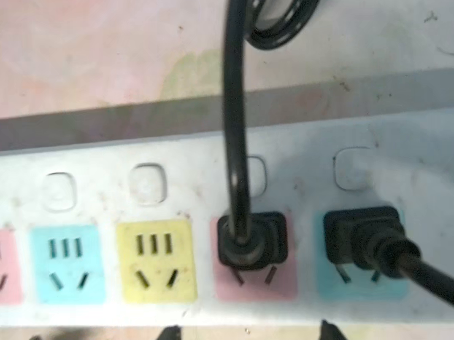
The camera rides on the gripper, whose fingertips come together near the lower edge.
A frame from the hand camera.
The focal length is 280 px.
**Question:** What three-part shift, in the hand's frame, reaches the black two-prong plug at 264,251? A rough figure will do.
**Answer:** Looks like 1 cm to the right, 2 cm up and 2 cm forward.

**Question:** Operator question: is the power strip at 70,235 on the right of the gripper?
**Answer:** No.

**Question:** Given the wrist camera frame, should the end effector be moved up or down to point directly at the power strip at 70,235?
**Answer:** Up, in the camera frame.

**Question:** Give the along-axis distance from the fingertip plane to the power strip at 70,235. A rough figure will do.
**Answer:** Roughly 4 cm.

